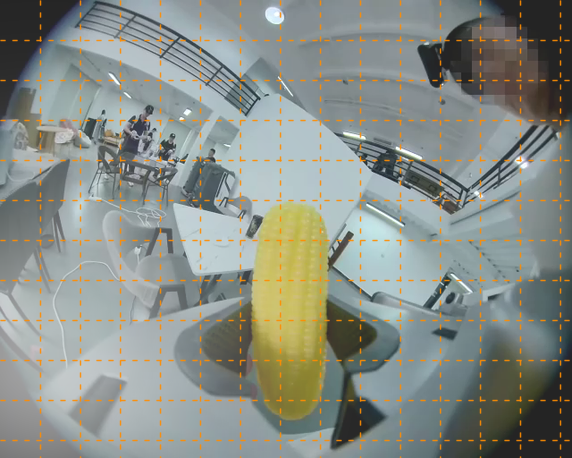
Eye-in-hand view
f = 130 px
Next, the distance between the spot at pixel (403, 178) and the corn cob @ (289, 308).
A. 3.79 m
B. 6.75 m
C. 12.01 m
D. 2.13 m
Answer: A. 3.79 m
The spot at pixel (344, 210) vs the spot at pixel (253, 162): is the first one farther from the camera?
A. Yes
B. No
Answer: B. No
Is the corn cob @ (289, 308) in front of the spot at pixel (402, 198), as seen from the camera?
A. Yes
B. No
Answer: A. Yes
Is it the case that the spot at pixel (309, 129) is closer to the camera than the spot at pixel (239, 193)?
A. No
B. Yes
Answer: B. Yes
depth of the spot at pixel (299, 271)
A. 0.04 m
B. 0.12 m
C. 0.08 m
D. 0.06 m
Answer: C. 0.08 m
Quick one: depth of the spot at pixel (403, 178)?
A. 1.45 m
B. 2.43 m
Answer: B. 2.43 m
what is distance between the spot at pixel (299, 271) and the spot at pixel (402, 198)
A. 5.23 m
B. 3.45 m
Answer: B. 3.45 m
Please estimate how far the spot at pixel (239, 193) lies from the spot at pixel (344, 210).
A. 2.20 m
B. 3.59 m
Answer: A. 2.20 m
